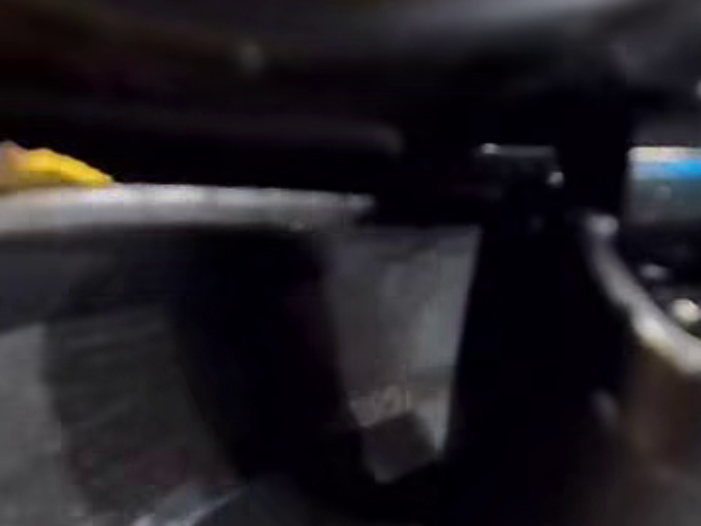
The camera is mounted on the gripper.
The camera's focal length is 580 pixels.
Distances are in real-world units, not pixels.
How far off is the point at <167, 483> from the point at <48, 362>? I get 3 centimetres.
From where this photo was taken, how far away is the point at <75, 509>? Around 8 centimetres.
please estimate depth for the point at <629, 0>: Approximately 5 centimetres.
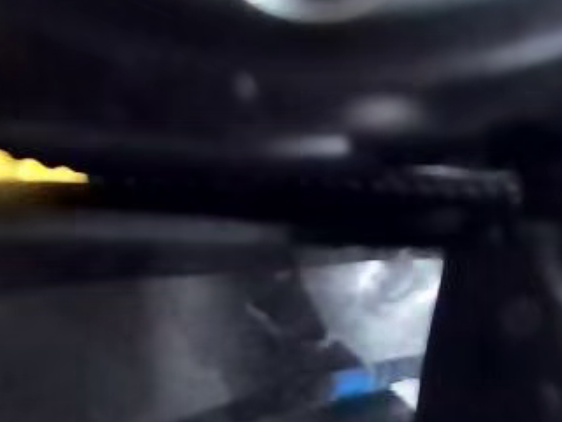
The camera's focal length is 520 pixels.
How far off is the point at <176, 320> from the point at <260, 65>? I get 4 centimetres.
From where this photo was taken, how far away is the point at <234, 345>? Around 8 centimetres.
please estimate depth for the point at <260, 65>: Approximately 5 centimetres.
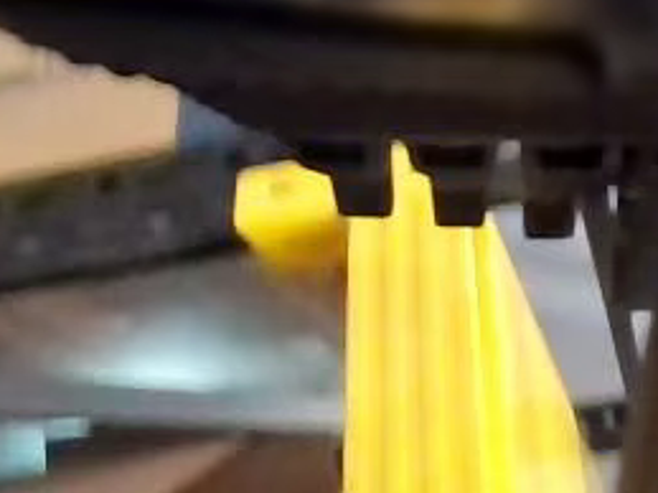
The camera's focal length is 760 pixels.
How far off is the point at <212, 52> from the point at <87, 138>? I get 30 centimetres.
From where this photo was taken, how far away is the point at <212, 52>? Around 6 centimetres.
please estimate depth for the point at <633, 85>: Approximately 5 centimetres.
